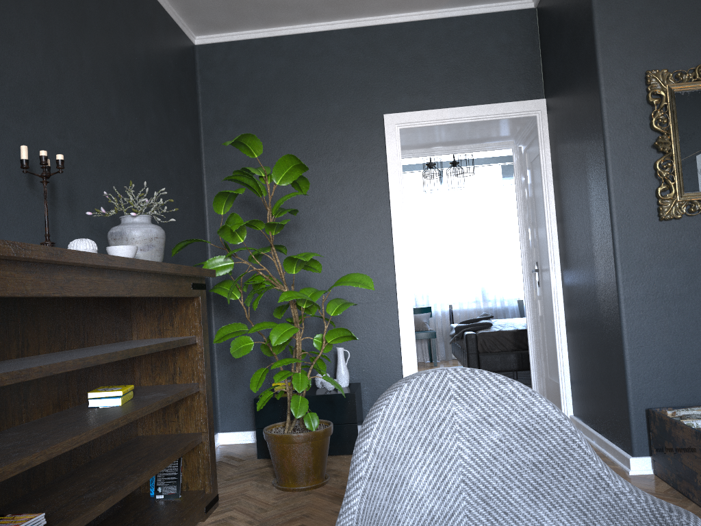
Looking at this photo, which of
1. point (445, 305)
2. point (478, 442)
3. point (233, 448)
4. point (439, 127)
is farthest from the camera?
point (445, 305)

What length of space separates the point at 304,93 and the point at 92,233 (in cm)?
216

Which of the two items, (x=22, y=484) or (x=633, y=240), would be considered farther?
(x=633, y=240)

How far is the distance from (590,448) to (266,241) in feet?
11.4

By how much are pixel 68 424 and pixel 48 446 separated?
1.20ft

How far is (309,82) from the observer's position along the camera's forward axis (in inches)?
175

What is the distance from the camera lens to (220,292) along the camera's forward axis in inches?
140

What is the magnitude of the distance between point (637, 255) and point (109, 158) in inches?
107

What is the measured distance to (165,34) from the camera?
12.9ft

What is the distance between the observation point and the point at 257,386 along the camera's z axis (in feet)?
11.3

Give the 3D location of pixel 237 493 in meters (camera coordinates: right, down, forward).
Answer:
(-0.59, 1.16, 3.18)

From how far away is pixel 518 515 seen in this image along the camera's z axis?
119 centimetres

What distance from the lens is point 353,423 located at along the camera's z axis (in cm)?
380

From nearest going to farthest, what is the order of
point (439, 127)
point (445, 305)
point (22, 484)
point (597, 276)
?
point (22, 484) < point (597, 276) < point (439, 127) < point (445, 305)

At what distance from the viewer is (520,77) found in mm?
4309

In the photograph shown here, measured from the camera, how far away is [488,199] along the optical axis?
878 cm

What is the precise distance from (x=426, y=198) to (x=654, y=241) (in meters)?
5.84

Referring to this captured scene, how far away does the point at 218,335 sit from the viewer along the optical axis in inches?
138

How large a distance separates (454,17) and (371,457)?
13.1 ft

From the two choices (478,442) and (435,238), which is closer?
(478,442)

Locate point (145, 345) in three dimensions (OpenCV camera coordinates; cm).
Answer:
(-81, 29, 241)

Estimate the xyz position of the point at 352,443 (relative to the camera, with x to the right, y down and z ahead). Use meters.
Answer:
(0.01, 1.06, 3.79)

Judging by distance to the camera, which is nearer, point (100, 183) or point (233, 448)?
point (100, 183)
